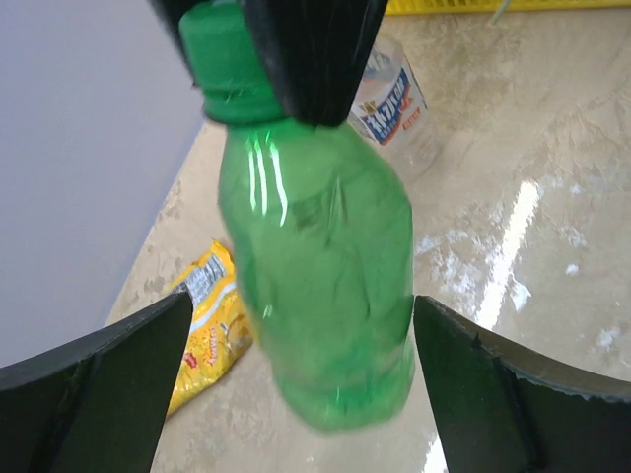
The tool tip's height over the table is 25.7cm.
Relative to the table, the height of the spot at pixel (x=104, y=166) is 10.8cm.
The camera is 38.2cm above the table.
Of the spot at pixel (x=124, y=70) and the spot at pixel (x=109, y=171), the spot at pixel (x=109, y=171) is lower.
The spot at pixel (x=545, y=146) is 0.0cm above the table.
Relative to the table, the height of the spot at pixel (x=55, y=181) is 15.6cm.
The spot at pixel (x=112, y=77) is 15.6cm above the table.
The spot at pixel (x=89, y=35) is 20.3cm above the table.
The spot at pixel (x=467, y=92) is 0.0cm above the table.
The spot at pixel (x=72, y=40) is 21.7cm above the table.
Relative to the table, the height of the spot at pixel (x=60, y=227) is 12.3cm.
